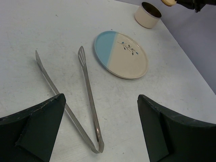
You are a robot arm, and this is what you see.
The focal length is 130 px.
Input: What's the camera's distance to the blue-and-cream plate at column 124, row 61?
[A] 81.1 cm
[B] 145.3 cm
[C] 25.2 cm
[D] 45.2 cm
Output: [D]
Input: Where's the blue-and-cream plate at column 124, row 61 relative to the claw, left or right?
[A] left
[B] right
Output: [B]
